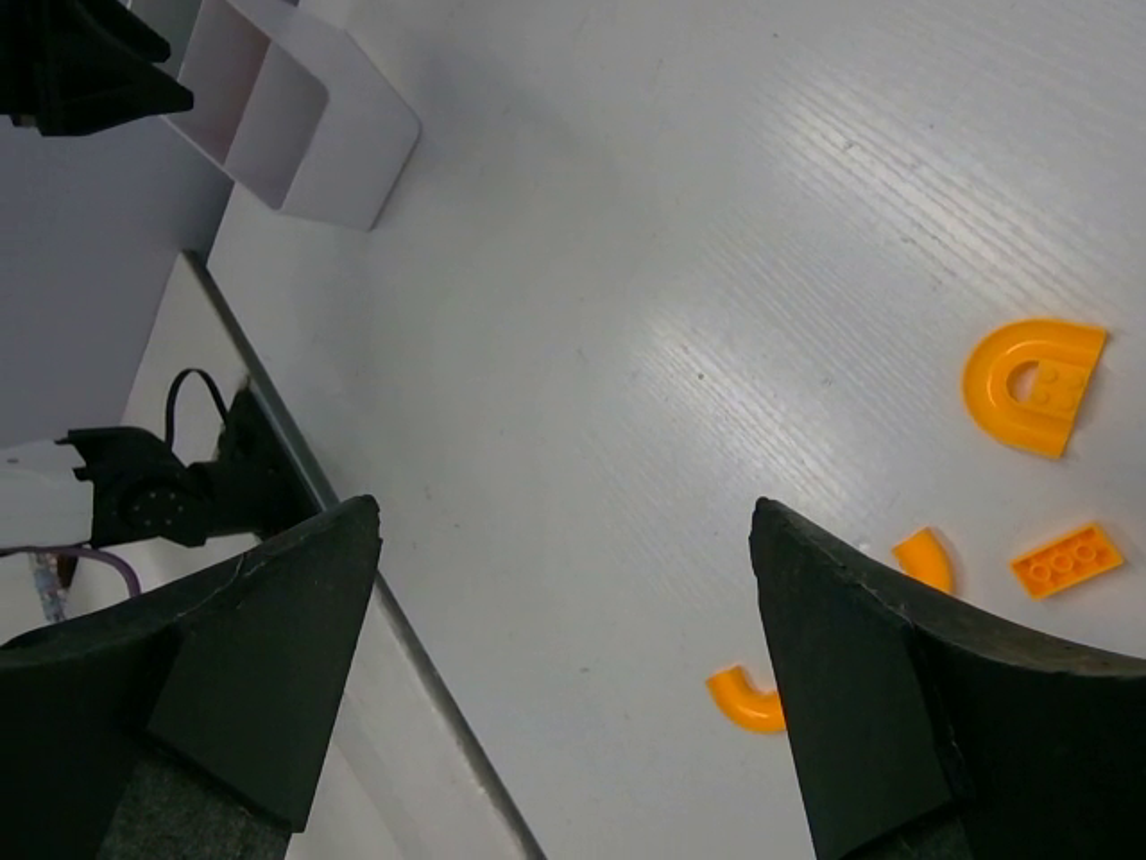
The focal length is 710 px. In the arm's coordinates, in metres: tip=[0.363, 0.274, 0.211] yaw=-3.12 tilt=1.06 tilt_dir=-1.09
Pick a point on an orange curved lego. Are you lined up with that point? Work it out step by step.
Orange curved lego: at (1060, 348)
Where the gripper would land if it went straight down: (860, 476)
Error right in the picture ≈ 0.073 m
Error up in the picture ≈ 0.048 m
Picture right, in the arm's axes = (cos(yaw), sin(yaw)) = (cos(-3.12), sin(-3.12)) = (-1.000, -0.022)
Picture up, in the arm's axes = (-sin(yaw), cos(yaw)) = (0.022, -1.000)
Move = error right · picture right + error up · picture up = 0.073 · (-1.000, -0.022) + 0.048 · (0.022, -1.000) = (-0.072, -0.050) m
Goal = tip + move = (0.363, 0.274) + (-0.072, -0.050) = (0.291, 0.224) m
Distance to move = √((-0.072)² + (-0.050)²) = 0.088 m
Lined up (within 0.02 m)? 0.088 ≥ 0.02, so no
